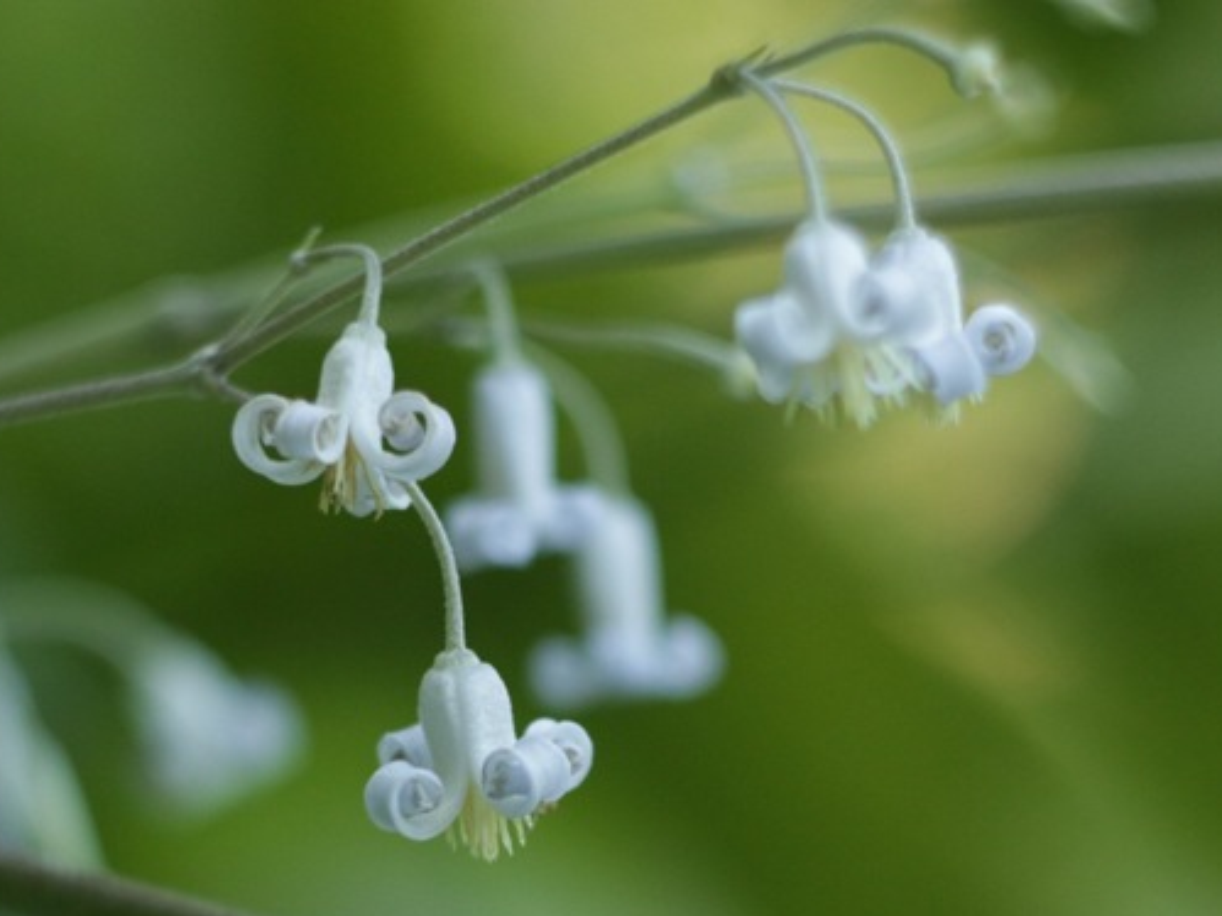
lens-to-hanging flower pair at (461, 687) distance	26.2cm
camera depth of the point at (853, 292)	26.7cm
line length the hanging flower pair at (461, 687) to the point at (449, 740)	0.4cm
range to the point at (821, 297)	26.7cm
